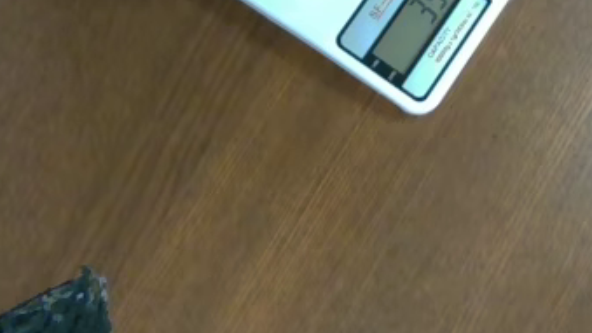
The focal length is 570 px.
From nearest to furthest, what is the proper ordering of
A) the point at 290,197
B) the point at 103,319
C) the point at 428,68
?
1. the point at 103,319
2. the point at 428,68
3. the point at 290,197

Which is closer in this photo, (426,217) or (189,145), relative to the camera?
(426,217)

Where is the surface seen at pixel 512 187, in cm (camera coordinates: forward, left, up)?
(28.9, -11.4, -1.1)

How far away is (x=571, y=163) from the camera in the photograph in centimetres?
28.5

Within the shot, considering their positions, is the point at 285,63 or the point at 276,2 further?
the point at 285,63

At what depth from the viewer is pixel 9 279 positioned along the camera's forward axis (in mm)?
326

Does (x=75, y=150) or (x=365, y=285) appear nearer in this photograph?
(x=365, y=285)

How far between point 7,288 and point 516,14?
1.012ft

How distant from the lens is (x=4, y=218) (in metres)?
0.329

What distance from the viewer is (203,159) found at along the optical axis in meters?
0.315

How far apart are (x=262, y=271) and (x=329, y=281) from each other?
0.115 ft

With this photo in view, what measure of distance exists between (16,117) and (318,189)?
17.1 centimetres

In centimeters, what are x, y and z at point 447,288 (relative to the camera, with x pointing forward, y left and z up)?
(29.1, -7.9, -6.3)

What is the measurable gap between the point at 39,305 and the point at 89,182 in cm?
24.6

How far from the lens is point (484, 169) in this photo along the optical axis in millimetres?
292

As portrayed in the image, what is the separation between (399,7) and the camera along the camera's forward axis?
0.934 ft

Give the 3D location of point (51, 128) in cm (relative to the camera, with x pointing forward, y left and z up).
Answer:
(32.9, 13.1, 2.2)

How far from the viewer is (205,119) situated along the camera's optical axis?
1.039 feet

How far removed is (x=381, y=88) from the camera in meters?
0.286

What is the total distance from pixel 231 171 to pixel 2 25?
15.7 centimetres

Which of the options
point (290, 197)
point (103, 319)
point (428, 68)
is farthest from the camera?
point (290, 197)

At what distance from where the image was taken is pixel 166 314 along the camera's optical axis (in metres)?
0.312

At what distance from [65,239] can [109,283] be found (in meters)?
0.033
